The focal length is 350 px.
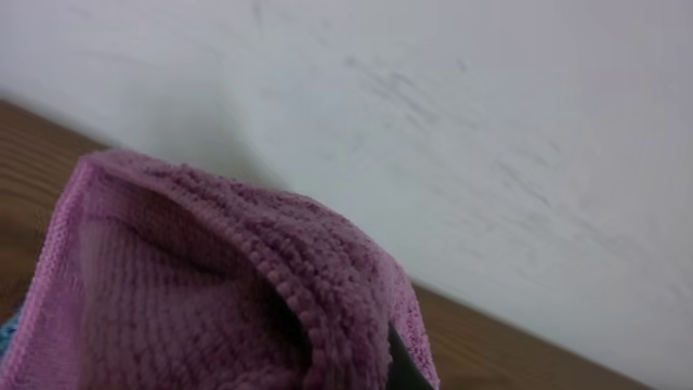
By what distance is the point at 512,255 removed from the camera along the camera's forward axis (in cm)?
37.6

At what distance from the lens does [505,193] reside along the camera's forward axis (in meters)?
0.322

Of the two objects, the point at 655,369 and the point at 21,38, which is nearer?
the point at 21,38

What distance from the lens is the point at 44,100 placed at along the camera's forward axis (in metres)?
0.262

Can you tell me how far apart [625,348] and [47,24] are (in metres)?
0.733

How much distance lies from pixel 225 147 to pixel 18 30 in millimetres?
153

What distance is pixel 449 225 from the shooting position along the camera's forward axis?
35.3cm

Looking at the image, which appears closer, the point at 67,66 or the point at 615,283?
the point at 67,66

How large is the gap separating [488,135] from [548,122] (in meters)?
0.046

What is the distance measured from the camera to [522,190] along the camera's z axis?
319 millimetres

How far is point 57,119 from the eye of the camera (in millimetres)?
266

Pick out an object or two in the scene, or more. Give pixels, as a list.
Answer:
- purple cloth (218, 293)

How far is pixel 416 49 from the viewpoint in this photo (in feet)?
0.807

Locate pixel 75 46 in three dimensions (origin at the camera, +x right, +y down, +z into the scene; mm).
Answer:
(-193, -106, 245)

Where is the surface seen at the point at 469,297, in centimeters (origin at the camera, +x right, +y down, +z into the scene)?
(14.4, 12.1, 42.0)

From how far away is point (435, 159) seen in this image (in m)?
0.303

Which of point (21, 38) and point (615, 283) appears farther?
point (615, 283)

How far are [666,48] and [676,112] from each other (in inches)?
2.17
